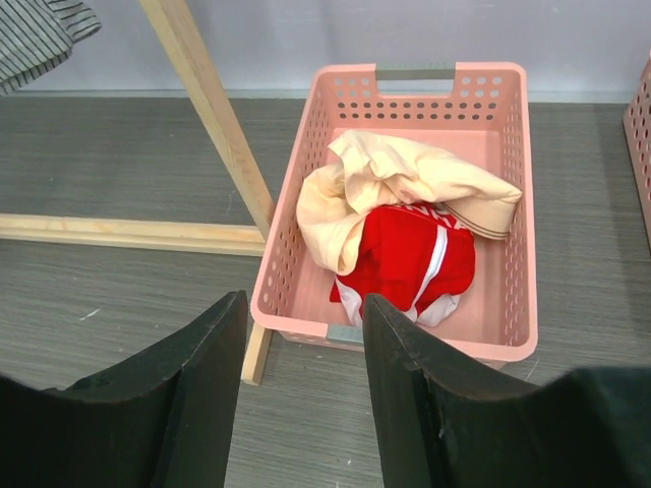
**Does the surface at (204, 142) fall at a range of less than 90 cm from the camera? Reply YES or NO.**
YES

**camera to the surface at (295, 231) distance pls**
42.3 cm

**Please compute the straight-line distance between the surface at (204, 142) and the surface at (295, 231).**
22.4 cm

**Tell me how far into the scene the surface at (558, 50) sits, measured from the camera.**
48.9 cm

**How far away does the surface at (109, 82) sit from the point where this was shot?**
66.0 cm

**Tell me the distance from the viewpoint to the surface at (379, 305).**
12.7 cm

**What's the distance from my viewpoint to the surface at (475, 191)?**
36.7 cm

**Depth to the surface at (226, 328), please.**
11.1 cm

